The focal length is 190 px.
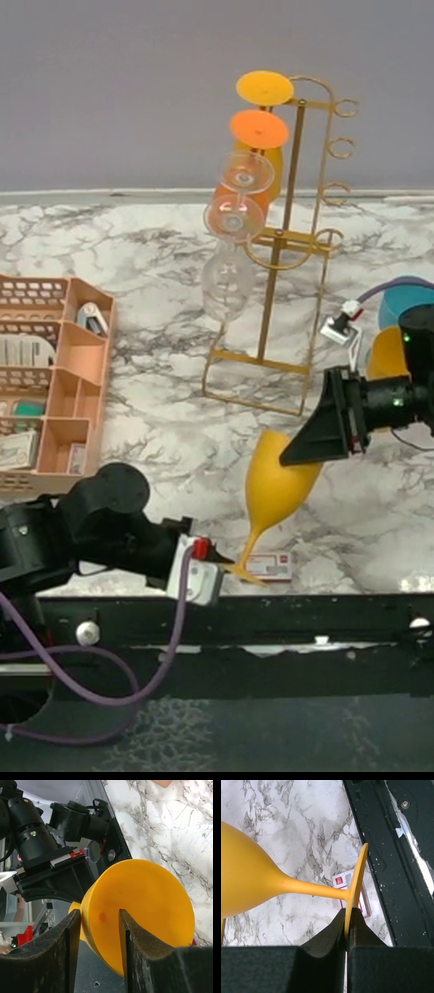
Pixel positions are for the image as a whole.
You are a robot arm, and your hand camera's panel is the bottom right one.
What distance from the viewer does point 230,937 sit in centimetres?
35.5

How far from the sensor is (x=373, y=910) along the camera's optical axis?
0.842ft

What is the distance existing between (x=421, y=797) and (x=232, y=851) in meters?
0.26

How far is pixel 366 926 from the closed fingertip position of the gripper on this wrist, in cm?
4.7

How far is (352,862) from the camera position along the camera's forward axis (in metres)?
0.29

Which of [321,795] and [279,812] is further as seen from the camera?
[279,812]

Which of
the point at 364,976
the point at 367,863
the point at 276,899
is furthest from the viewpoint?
the point at 276,899

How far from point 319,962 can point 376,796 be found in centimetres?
30.7

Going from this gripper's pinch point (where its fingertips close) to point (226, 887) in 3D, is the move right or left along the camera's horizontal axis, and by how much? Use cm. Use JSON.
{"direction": "left", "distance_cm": 7.7}

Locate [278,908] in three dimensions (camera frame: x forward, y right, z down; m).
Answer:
(0.325, -0.077, 0.035)

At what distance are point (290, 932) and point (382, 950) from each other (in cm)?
28.5

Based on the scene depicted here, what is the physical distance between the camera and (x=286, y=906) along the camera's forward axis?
0.32 metres

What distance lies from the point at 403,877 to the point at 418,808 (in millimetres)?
104

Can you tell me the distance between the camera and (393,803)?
0.28 m

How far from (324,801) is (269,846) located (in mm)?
127

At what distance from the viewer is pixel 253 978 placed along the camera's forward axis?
0.106 ft

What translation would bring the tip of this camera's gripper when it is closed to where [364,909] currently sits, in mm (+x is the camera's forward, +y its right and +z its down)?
(101, 32, 10)

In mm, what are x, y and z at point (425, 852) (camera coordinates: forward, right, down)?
(240, 131, -46)

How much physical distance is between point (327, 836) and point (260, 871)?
0.20 meters

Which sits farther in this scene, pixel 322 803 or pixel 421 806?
pixel 322 803

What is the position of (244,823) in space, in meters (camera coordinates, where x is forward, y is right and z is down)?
(0.415, -0.165, -0.126)

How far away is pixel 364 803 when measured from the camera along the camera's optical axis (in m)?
0.30

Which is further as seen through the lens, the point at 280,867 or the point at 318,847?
the point at 280,867

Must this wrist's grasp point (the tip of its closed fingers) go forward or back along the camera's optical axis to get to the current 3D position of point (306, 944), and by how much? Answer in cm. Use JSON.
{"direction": "back", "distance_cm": 6.3}

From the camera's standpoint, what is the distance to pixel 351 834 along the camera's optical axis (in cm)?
29.9

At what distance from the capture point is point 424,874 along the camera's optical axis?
0.23 m

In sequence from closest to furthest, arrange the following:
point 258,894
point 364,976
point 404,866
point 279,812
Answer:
point 364,976, point 258,894, point 404,866, point 279,812
